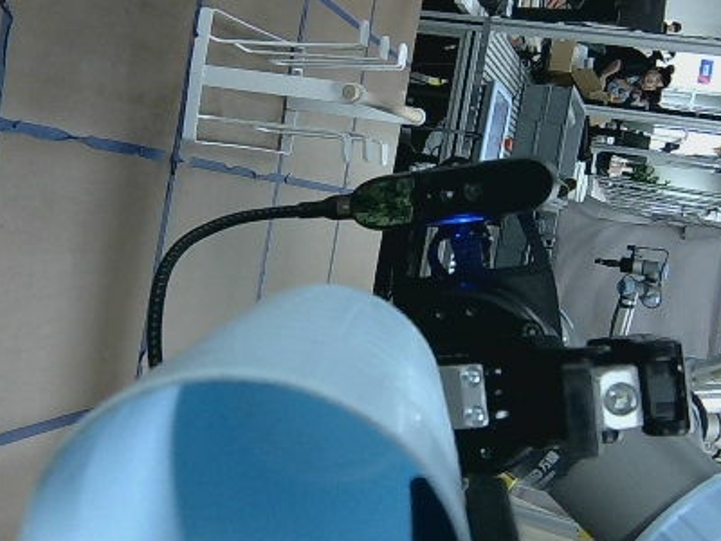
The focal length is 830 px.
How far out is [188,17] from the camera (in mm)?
786

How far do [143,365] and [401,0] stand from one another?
782 mm

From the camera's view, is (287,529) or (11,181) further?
(11,181)

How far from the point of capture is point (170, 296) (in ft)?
2.817

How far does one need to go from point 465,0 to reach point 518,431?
1.939 m

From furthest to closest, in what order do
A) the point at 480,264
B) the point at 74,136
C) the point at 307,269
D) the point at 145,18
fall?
the point at 307,269
the point at 145,18
the point at 74,136
the point at 480,264

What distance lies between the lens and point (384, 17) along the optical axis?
1.280 metres

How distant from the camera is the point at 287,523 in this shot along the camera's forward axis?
0.201m

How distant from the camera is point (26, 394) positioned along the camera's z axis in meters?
0.687

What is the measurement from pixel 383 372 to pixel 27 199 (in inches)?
21.57

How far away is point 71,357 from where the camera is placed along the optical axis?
0.732 metres

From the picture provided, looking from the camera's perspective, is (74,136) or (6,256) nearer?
(6,256)

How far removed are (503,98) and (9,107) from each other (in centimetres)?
189.4

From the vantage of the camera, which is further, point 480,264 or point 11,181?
point 11,181

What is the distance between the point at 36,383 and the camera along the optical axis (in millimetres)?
696

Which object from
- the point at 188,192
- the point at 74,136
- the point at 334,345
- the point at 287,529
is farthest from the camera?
the point at 188,192

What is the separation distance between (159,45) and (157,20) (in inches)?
0.90

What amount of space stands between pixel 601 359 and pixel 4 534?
0.598 meters

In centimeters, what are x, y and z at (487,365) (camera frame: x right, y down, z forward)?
(4.0, 2.9, 26.0)

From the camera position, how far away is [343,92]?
0.764 metres

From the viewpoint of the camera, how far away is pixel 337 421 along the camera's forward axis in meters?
0.214

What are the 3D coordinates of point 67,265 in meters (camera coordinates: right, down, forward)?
(-0.241, -0.004, 0.701)

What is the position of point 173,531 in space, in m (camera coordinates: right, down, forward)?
(-0.040, 0.056, 0.186)
